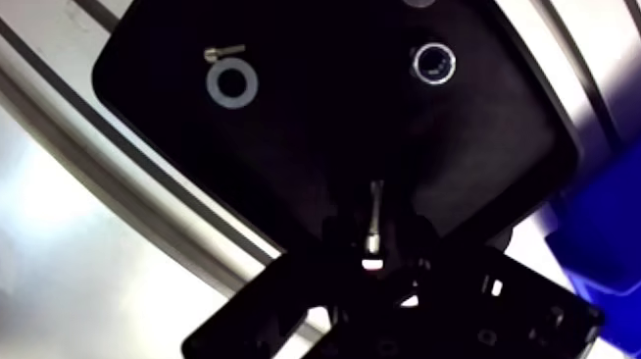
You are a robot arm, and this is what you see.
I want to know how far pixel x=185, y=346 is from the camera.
0.088 m
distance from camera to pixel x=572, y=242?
0.163 m
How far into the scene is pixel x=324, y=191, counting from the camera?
0.184 m
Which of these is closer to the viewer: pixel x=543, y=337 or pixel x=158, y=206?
Pixel x=543, y=337
